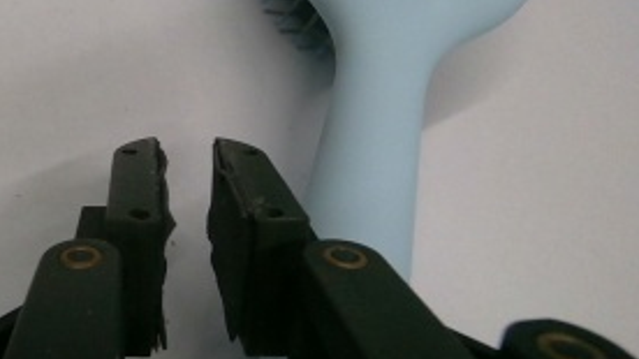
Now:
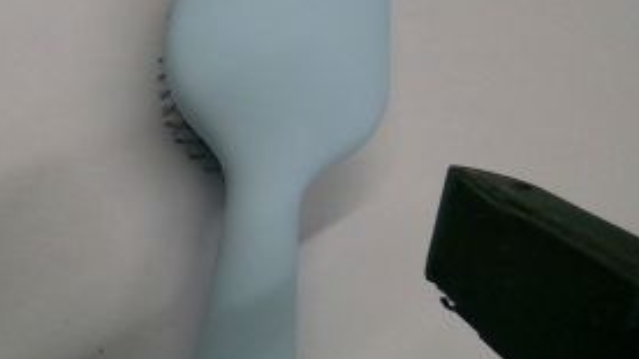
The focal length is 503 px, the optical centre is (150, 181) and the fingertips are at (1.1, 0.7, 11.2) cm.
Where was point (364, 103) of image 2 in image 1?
out of view
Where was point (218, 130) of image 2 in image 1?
out of view
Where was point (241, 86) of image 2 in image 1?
out of view
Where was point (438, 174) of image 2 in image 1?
[574, 69]
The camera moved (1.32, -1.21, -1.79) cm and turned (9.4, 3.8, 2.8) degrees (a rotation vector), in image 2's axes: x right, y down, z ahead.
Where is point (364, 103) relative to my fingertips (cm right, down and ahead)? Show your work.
Same point in image 1: out of view, so can't triangulate
Depth ≈ 14.7 cm
Right of the camera = (x − centre x) × depth ÷ focal length = (364 − 150) × 14.7 ÷ 503 = 6.3 cm
Down from the camera = (y − centre y) × depth ÷ focal length = (103 − 181) × 14.7 ÷ 503 = -2.3 cm
From the fingertips = (right, down, depth) − fingertips = (6.3, -2.3, 14.7) − (1.1, 0.7, 11.2) = (5.2, -3.0, 3.5) cm
Between the fingers? no
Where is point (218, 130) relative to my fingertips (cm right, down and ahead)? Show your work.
Same point in image 1: out of view, so can't triangulate
Depth ≈ 14.0 cm
Right of the camera = (x − centre x) × depth ÷ focal length = (218 − 150) × 14.0 ÷ 503 = 1.9 cm
Down from the camera = (y − centre y) × depth ÷ focal length = (130 − 181) × 14.0 ÷ 503 = -1.4 cm
From the fingertips = (right, down, depth) − fingertips = (1.9, -1.4, 14.0) − (1.1, 0.7, 11.2) = (0.8, -2.1, 2.8) cm
Between the fingers? no
